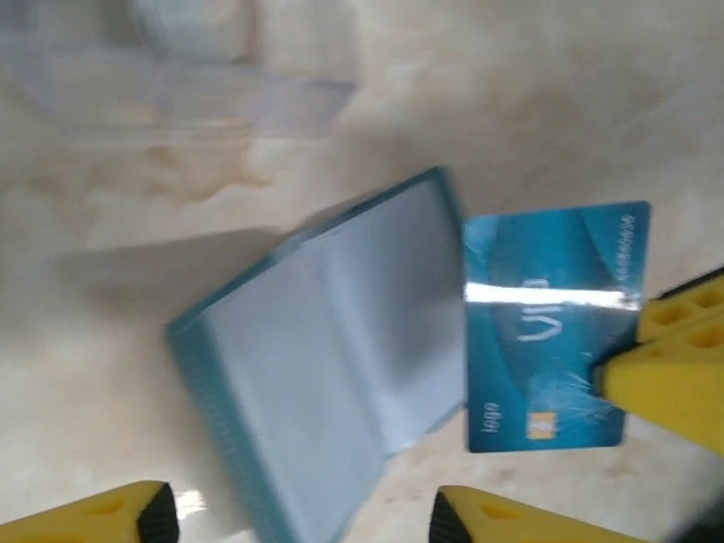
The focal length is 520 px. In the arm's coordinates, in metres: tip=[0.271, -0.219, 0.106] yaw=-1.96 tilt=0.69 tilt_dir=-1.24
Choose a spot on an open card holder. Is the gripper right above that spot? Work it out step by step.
Open card holder: at (321, 356)
Going straight down, the gripper lands at: (156, 417)
Offset right in the picture ≈ 0.057 m
Offset up in the picture ≈ 0.019 m
Picture right, in the arm's axes = (cos(yaw), sin(yaw)) = (cos(-1.96), sin(-1.96)) = (-0.379, -0.925)
Picture up, in the arm's axes = (-sin(yaw), cos(yaw)) = (0.925, -0.379)
Move = offset right × picture right + offset up × picture up = 0.057 × (-0.379, -0.925) + 0.019 × (0.925, -0.379) = (-0.004, -0.060) m
New position = tip + move = (0.271, -0.219) + (-0.004, -0.060) = (0.267, -0.279) m
Distance to move = √((-0.004)² + (-0.060)²) = 0.060 m
Lined up (within 0.02 m)? 0.060 ≥ 0.02, so no
